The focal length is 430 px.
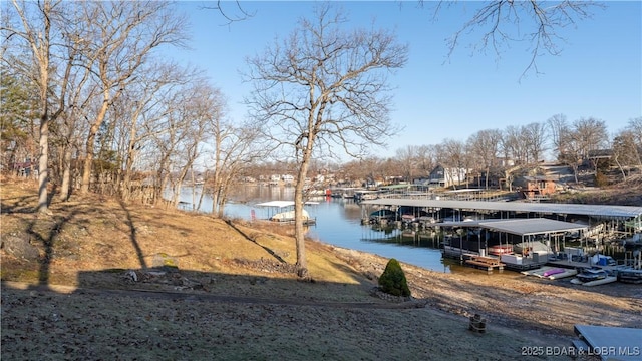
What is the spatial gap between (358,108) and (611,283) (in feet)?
70.4

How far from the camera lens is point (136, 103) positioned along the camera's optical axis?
29031 millimetres

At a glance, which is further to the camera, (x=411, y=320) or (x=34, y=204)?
(x=34, y=204)

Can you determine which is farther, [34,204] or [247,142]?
[247,142]

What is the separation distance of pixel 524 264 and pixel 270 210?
49.4 metres

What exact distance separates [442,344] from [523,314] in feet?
26.3

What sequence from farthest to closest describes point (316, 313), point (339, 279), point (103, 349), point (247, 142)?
point (247, 142), point (339, 279), point (316, 313), point (103, 349)

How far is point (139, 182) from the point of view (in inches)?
1411

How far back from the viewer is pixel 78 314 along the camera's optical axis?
23.5 feet

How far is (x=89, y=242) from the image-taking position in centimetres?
1316

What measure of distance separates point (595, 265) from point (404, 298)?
22.1 meters

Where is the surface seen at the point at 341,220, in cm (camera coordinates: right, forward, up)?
(313, 6594, -604)

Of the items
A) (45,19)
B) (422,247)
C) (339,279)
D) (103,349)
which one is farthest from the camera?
(422,247)

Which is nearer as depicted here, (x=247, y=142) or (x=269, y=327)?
(x=269, y=327)

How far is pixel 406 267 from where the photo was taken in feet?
82.4

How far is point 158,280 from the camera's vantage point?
37.2 feet

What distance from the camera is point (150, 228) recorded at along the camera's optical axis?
54.6ft

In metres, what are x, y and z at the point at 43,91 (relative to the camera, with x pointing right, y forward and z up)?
(-8.94, 13.94, 2.86)

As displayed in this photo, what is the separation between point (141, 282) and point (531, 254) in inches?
1169

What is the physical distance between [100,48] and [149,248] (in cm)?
799

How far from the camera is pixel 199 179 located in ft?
155

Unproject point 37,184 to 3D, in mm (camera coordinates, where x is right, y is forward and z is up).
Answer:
(-16369, 24984, -203)

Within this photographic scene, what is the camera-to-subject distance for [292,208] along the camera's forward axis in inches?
2621
